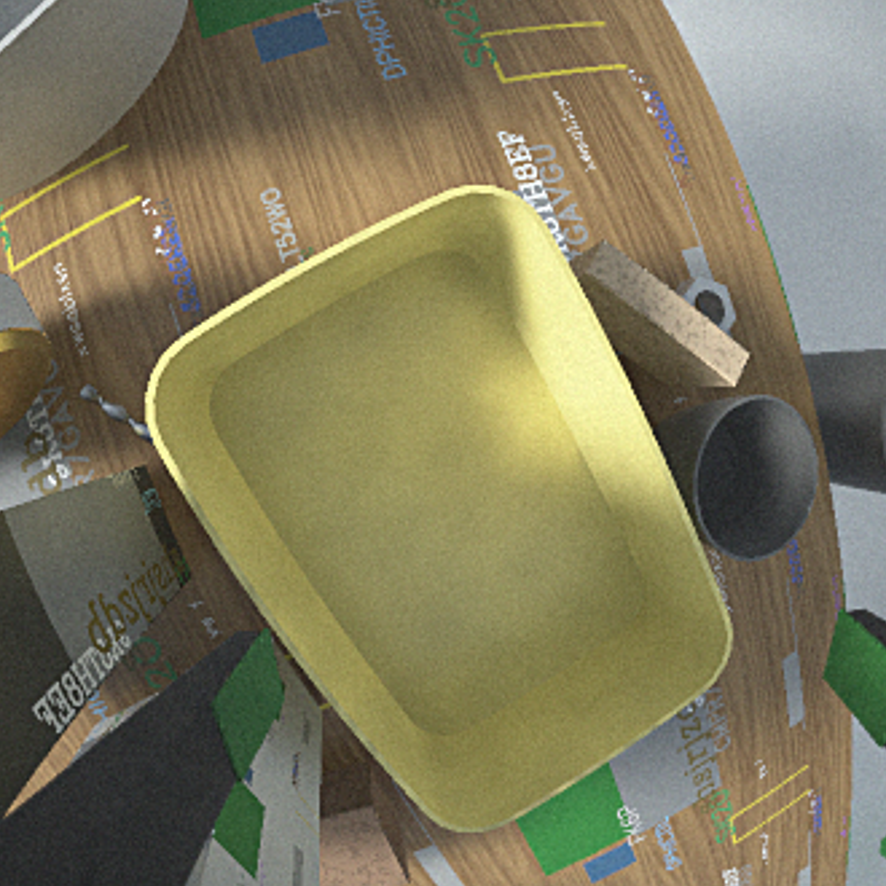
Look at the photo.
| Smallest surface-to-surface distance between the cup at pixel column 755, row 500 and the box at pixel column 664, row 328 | 4mm |
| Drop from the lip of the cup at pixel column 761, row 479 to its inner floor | 45mm |
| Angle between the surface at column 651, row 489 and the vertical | 0 deg |
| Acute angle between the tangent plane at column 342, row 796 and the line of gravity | 0 deg |
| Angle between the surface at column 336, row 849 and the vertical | 90 deg |
